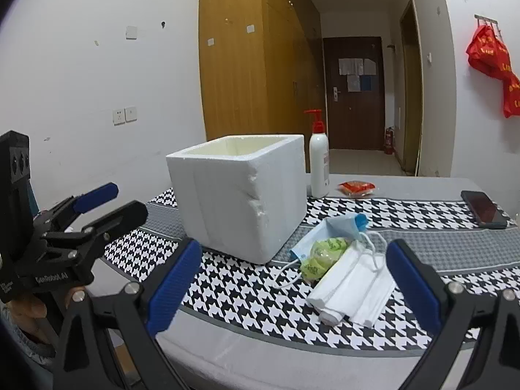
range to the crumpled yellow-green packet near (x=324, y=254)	271 mm.
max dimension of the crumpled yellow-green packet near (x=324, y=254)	73 mm.
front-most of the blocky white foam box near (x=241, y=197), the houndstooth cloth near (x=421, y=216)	The blocky white foam box.
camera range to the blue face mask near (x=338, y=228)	334 mm.
